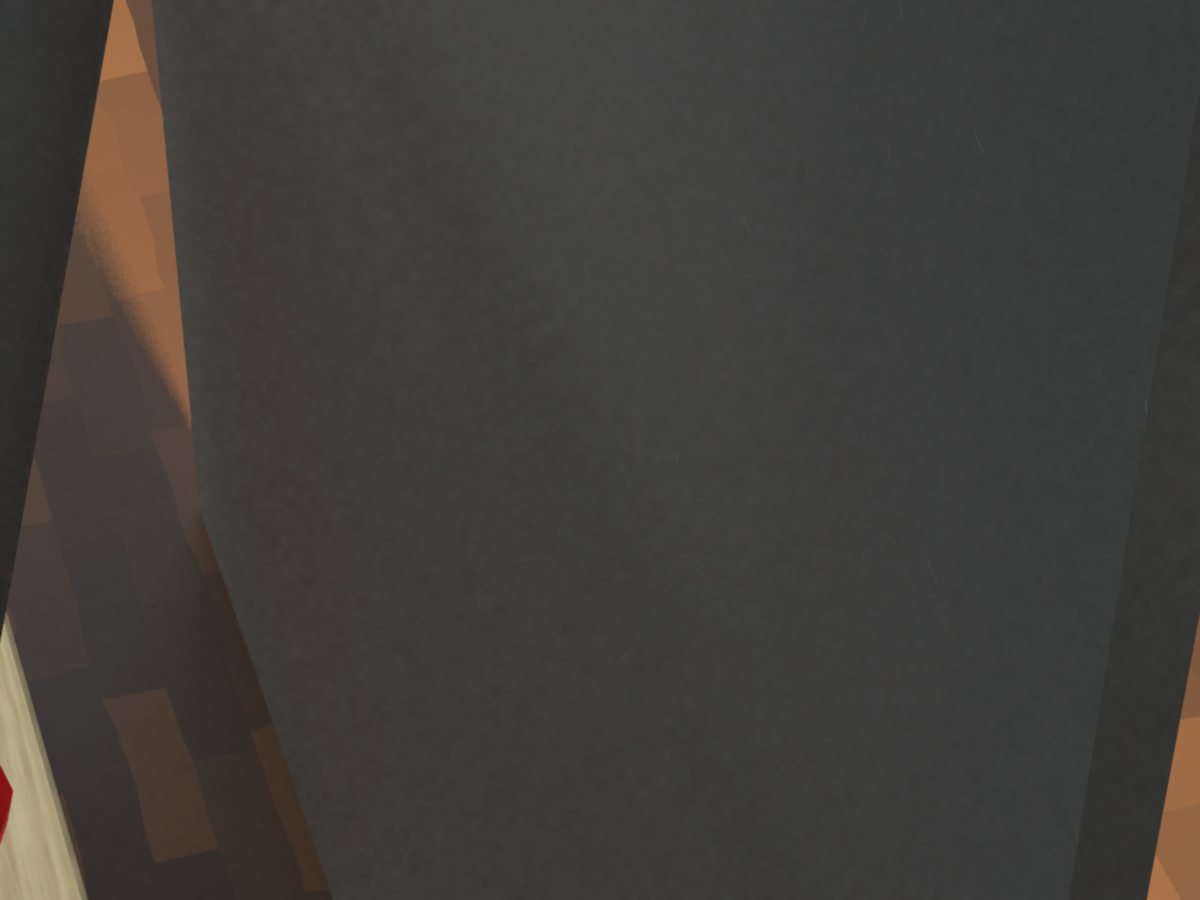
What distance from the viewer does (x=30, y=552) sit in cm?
219.7

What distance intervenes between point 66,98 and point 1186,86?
0.206 m

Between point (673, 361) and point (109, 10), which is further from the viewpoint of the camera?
point (673, 361)

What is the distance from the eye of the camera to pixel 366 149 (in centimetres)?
144.3

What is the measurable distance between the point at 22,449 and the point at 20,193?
8.0cm

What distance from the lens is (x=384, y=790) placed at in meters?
1.748

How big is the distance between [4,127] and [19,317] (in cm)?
5.4

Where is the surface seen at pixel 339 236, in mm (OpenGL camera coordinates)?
(-110, 90, -1544)

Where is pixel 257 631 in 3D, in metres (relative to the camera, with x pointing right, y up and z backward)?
(-0.196, -0.104, -2.081)

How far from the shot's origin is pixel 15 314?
2.339 feet

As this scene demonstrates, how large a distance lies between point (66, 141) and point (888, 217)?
22.4 cm

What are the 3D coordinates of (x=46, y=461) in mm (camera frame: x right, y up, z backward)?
(-342, -7, -2252)

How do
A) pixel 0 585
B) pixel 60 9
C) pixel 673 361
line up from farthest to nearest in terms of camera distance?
pixel 673 361 > pixel 0 585 > pixel 60 9

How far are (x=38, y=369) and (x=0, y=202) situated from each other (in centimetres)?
5.6

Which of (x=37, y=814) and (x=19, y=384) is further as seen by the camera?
(x=37, y=814)

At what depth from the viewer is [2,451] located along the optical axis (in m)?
0.744

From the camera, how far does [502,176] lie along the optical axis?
3.991ft

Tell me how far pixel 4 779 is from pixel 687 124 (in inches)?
10.11

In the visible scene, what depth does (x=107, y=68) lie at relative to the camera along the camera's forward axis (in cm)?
252.9

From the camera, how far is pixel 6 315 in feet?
2.336

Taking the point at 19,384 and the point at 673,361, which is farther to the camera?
the point at 673,361

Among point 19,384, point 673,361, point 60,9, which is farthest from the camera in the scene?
point 673,361

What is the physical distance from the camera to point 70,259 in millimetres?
2386
